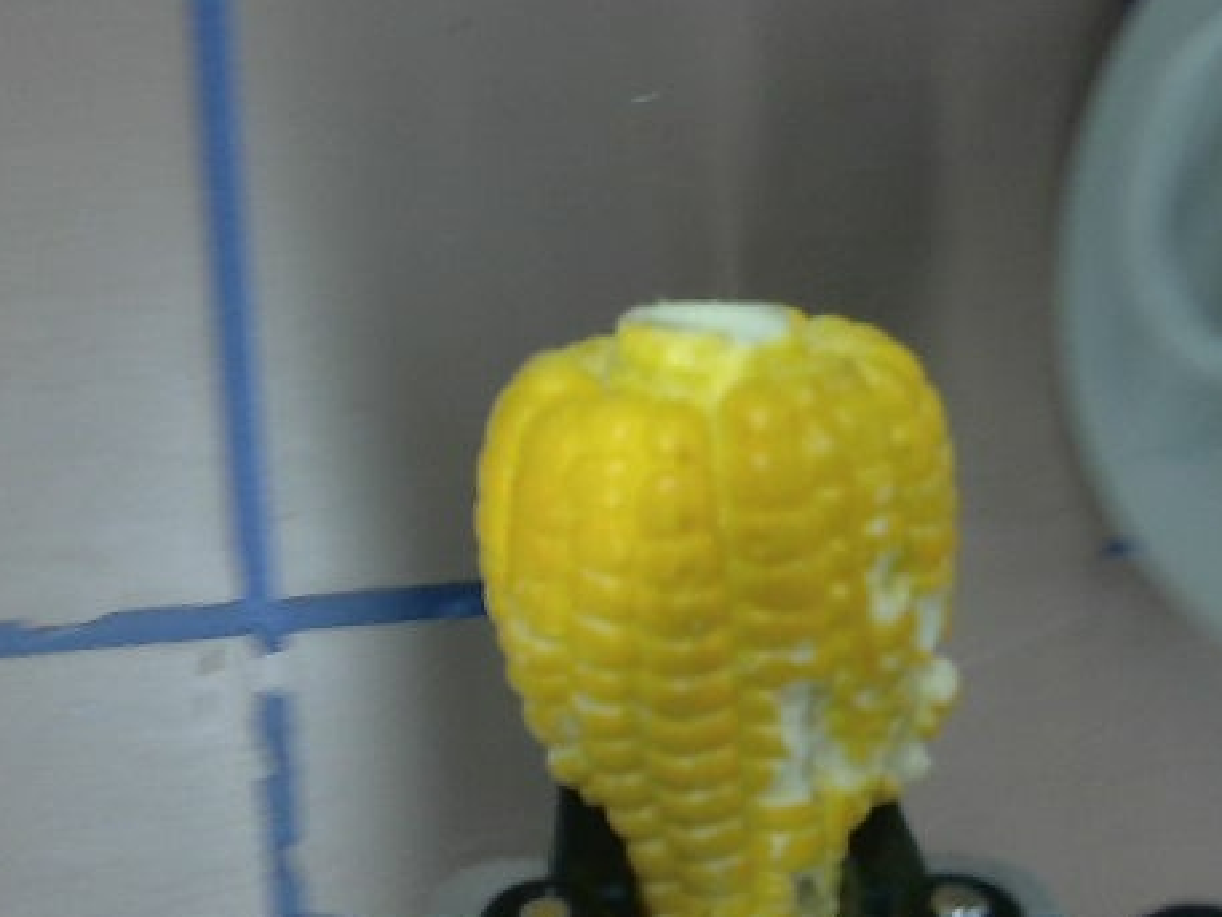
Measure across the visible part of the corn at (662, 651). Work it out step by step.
Actual size ≈ 4.8 cm
Edge pixels: (505, 654), (933, 648)
Size in the image = √((933 - 505)² + (654 - 648)²) = 428 px
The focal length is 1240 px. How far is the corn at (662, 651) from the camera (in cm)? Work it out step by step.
Depth = focal length · actual size / size in the image = 1240 · 4.8 / 428 = 13.9 cm
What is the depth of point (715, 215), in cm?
33.8
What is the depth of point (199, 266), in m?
0.332
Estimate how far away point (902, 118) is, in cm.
33.9
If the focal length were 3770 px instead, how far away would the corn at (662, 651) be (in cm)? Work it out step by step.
Depth = focal length · actual size / size in the image = 3770 · 4.8 / 428 = 42.3 cm
